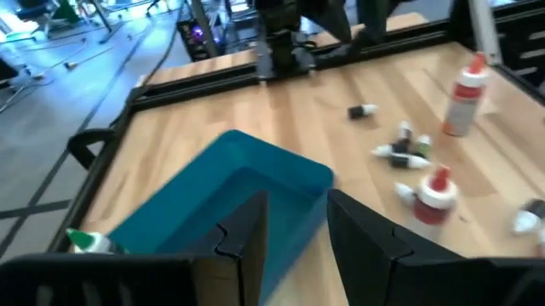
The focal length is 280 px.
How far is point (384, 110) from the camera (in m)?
0.47
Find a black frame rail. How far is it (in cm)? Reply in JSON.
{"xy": [430, 34], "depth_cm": 57.6}
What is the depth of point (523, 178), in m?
0.33
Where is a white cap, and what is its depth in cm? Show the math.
Position in the image: (526, 222)
Endpoints: (526, 211), (526, 232)
Size in the image = 232 - 211 = 21 px
True size ~ 2.2 cm
Depth = focal length * true size / size in the image = 280 * 2.2 / 21 = 29.3 cm
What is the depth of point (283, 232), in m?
0.35
